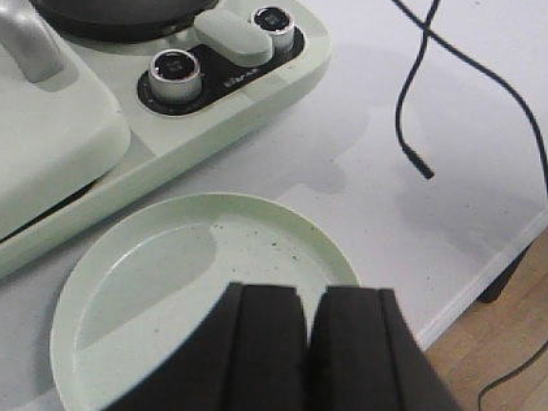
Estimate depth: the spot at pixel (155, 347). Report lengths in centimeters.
Estimated at 38.9 cm.

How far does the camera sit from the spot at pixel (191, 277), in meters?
0.417 m from the camera.

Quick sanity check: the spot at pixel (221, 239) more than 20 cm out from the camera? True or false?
true

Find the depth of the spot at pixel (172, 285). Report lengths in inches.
The spot at pixel (172, 285) sits about 16.3 in away.

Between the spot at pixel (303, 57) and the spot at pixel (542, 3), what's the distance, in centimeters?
Around 30.2 cm, point to point.

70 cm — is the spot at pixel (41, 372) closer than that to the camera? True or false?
true

